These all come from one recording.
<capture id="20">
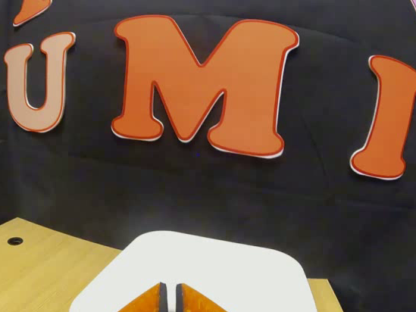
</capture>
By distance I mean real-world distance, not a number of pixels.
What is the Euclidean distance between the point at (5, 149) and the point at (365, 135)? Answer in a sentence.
The distance separating the point at (5, 149) and the point at (365, 135) is roughly 92.9 centimeters.
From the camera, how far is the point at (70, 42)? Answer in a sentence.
In this image, the depth of the point at (70, 42) is roughly 42.6 centimeters.
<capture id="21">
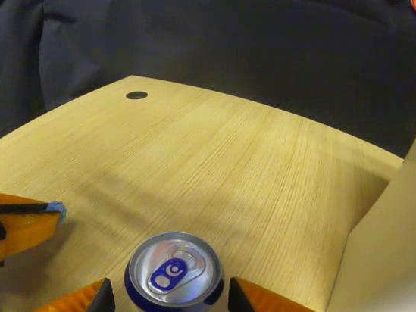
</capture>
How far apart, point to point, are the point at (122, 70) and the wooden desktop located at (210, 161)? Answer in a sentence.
A straight line from the point at (122, 70) to the wooden desktop located at (210, 161) would be 43.2 centimeters long.
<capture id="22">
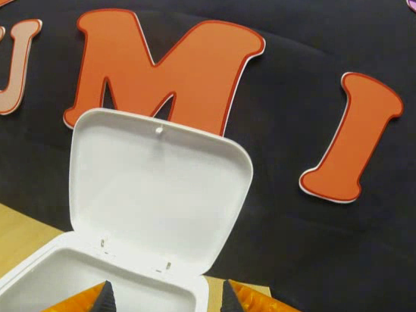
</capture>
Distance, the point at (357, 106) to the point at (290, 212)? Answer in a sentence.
Between the point at (357, 106) and the point at (290, 212), the distance is 26.7 centimeters.
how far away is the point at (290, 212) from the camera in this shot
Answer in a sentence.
Seen from the camera, the point at (290, 212) lies at a depth of 45.4 centimeters.
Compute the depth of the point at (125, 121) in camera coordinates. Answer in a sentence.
The camera's distance to the point at (125, 121) comes out to 20.7 centimeters.
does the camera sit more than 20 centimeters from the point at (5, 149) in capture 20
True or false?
true
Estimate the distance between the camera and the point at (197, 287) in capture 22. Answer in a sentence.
In camera coordinates, the point at (197, 287) in capture 22 has a depth of 23.3 centimeters.
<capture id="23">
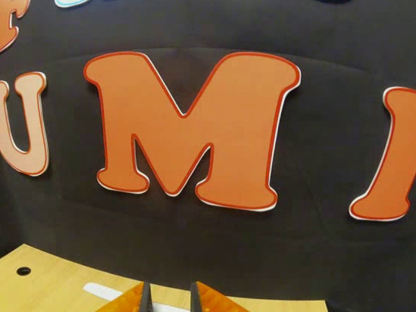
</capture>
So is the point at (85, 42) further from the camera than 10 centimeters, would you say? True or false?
true
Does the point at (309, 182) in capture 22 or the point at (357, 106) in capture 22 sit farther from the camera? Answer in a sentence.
Given the point at (309, 182) in capture 22 and the point at (357, 106) in capture 22, the farther one from the lens is the point at (309, 182) in capture 22.
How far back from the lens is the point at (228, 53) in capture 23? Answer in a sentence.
The camera sees the point at (228, 53) in capture 23 at a depth of 31.8 centimeters.
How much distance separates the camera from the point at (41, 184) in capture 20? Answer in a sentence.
The point at (41, 184) in capture 20 sits 55.1 centimeters from the camera.
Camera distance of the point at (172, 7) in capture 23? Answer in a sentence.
From the look of it, the point at (172, 7) in capture 23 is 30.5 centimeters from the camera.
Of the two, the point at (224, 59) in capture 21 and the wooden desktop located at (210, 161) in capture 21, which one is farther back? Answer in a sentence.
Seen from the camera, of the point at (224, 59) in capture 21 and the wooden desktop located at (210, 161) in capture 21 the further one is the point at (224, 59) in capture 21.
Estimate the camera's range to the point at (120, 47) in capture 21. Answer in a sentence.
The point at (120, 47) in capture 21 appears at a camera distance of 55.1 centimeters.
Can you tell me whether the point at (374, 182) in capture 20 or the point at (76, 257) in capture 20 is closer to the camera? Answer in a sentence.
Between the point at (374, 182) in capture 20 and the point at (76, 257) in capture 20, the lens is nearest to the point at (374, 182) in capture 20.
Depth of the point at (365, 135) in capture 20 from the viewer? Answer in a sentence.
The image puts the point at (365, 135) in capture 20 at a depth of 42.9 centimeters.
